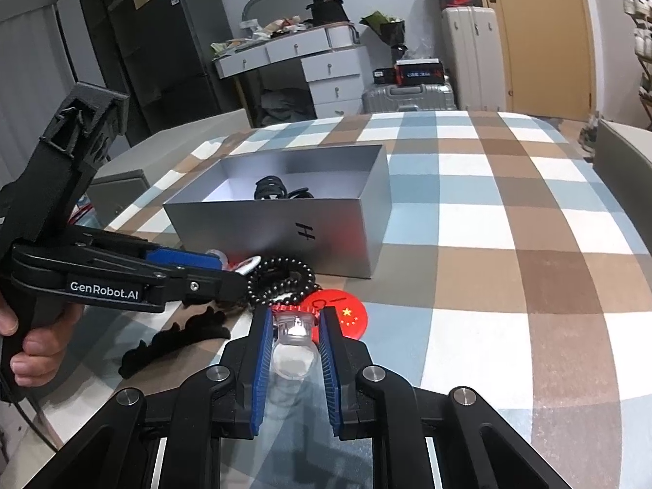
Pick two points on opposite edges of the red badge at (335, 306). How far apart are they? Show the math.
Real span ≈ 3.9 cm
Endpoints: (315, 292), (366, 328)
Apparent span = sqrt((366 - 315)^2 + (328 - 292)^2) = 62 px
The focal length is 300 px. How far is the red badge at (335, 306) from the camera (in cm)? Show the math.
Distance from the camera = focal length * real span / apparent span = 300 * 3.9 / 62 = 18.9 cm
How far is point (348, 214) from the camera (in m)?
0.182
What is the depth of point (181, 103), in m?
2.031
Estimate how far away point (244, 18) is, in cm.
180.3
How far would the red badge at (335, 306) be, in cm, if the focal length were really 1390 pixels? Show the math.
Distance from the camera = focal length * real span / apparent span = 1390 * 3.9 / 62 = 87.4 cm
